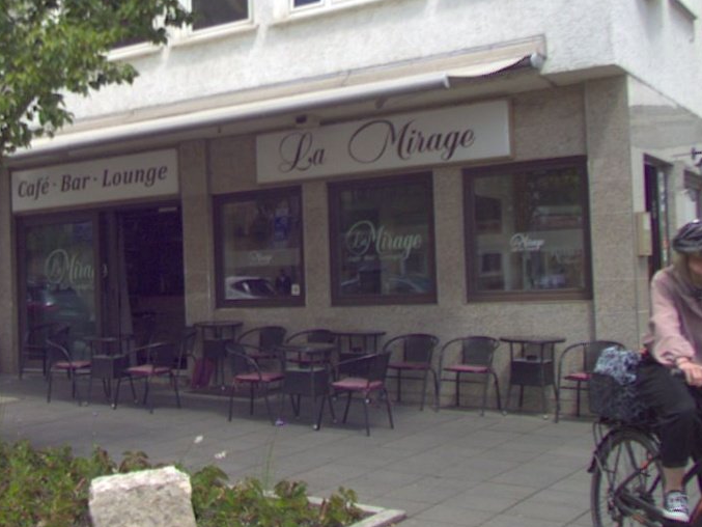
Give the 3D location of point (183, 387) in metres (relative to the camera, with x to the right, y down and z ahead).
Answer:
(-1.94, 1.41, 12.02)

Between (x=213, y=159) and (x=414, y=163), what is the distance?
103 inches

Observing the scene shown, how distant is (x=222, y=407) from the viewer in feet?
34.7

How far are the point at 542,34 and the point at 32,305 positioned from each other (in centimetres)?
781

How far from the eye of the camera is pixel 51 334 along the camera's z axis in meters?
13.3

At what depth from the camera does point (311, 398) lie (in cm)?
1070

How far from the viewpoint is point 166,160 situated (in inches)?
508

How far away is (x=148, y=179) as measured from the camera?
42.6 feet

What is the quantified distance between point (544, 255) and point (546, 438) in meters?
4.04

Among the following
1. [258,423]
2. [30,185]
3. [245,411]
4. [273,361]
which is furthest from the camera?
[30,185]

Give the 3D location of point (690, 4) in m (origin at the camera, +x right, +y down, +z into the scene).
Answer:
(3.72, -2.86, 12.93)

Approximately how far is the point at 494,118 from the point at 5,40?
587 cm

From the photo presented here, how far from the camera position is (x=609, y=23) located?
33.1ft

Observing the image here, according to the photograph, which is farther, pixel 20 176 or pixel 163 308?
pixel 163 308

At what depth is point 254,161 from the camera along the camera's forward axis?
12409 mm

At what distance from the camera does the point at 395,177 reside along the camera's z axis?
38.3 ft

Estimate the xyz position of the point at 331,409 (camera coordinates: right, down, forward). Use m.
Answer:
(-0.21, 1.43, 10.64)

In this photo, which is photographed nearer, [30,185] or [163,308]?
[30,185]

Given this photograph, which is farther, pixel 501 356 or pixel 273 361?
pixel 273 361

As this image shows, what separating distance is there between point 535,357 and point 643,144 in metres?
2.20

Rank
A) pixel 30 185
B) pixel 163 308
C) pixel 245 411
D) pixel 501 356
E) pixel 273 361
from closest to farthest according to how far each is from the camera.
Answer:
pixel 245 411 < pixel 501 356 < pixel 273 361 < pixel 30 185 < pixel 163 308

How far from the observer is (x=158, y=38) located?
24.7ft

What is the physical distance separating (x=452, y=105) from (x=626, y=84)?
65.3 inches
